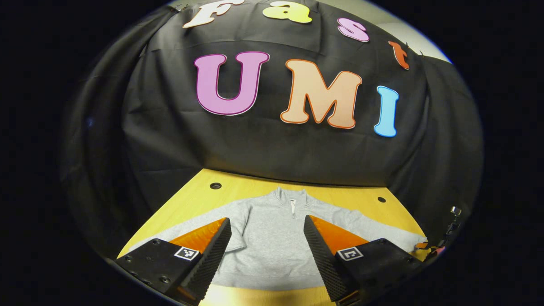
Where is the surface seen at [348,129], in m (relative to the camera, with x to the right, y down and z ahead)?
(0.312, -0.114, 0.529)

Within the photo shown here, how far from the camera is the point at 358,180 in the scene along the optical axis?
61.1cm

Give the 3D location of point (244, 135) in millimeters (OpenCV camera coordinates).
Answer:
(-111, -80, 580)

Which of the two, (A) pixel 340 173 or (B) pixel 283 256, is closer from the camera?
(B) pixel 283 256

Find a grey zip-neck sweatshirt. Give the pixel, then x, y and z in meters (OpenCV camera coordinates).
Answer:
(269, 235), at (-0.006, 0.252, 0.331)

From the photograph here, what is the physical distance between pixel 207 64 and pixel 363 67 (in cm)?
66.4

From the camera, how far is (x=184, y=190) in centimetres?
48.6

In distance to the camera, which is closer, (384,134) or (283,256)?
(283,256)

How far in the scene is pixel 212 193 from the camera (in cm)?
50.7

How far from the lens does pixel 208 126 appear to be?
574 millimetres

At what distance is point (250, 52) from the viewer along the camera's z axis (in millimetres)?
421

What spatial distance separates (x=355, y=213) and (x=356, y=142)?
33.0cm

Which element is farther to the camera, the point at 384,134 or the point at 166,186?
the point at 166,186

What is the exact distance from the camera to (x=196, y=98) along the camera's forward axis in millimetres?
514

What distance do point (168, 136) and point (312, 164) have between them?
2.250ft

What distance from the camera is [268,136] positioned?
57.1 centimetres

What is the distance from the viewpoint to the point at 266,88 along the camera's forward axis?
490 millimetres

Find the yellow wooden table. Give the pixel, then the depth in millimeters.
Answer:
(192, 201), 435 millimeters

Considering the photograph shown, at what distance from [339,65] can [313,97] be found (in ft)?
0.70
